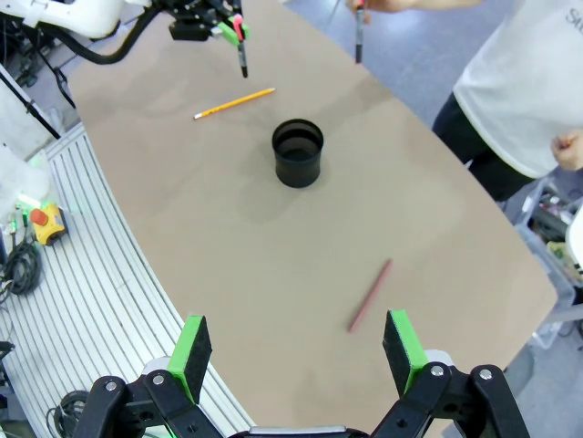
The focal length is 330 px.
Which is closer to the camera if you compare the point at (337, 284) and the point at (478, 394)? point at (478, 394)
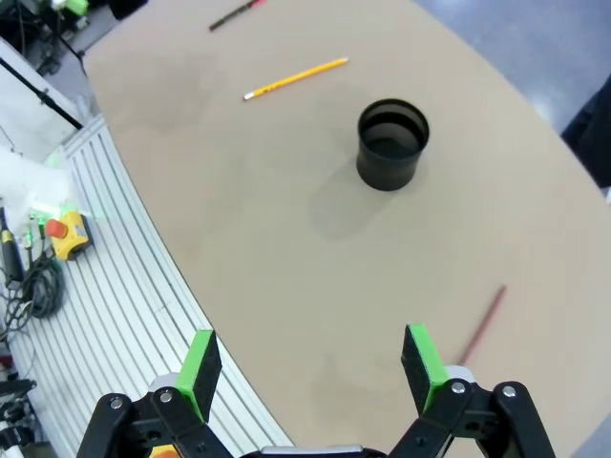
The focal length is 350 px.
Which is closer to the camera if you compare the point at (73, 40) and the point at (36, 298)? point at (36, 298)
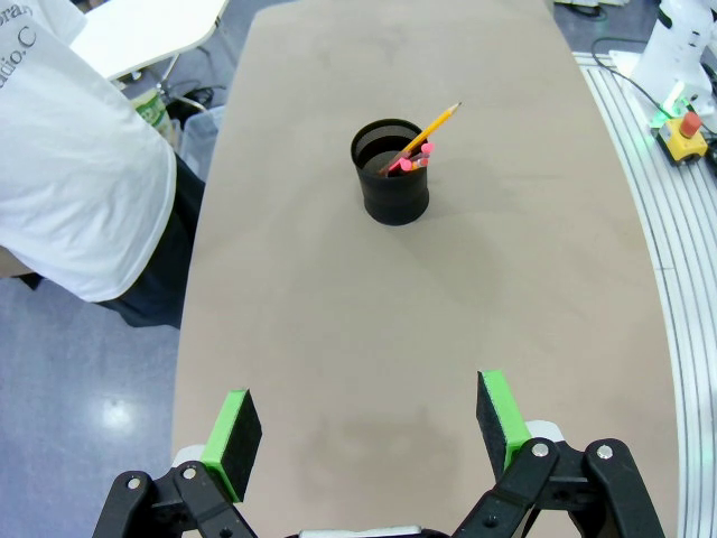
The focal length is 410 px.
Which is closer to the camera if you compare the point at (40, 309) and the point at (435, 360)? point at (435, 360)
